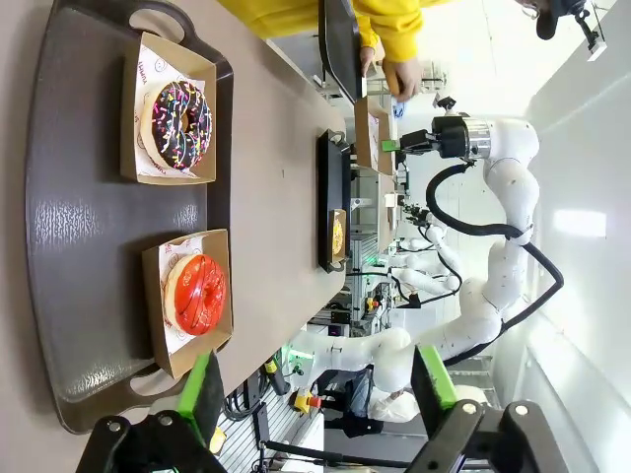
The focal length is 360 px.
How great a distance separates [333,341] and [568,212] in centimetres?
278.5

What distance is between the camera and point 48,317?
22.7 cm

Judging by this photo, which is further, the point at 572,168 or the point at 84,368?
the point at 572,168

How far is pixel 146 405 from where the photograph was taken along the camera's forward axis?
298mm

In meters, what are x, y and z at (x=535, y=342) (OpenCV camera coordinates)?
(2.335, 1.075, 3.179)

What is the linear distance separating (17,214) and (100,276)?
4.04 inches

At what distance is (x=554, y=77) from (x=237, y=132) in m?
3.673

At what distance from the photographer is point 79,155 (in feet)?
0.827

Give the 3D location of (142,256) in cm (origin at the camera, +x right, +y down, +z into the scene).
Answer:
(-17.4, 1.6, 33.0)

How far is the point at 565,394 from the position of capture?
2310mm

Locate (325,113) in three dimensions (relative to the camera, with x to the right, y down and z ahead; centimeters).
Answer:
(3.0, -35.8, 96.4)

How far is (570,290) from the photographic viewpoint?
2.568 m

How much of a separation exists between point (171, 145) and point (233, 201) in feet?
0.655

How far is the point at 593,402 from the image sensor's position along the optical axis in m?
1.832

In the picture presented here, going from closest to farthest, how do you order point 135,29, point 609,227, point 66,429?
point 66,429, point 135,29, point 609,227

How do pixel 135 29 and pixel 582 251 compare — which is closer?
pixel 135 29

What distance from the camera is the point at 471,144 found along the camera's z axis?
25.97 inches

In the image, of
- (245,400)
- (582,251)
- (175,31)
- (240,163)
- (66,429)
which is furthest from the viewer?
(582,251)

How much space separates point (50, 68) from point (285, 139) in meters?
0.512

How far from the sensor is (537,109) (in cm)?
332.2

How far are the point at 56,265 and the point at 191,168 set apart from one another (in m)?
0.191

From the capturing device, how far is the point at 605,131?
6.335ft
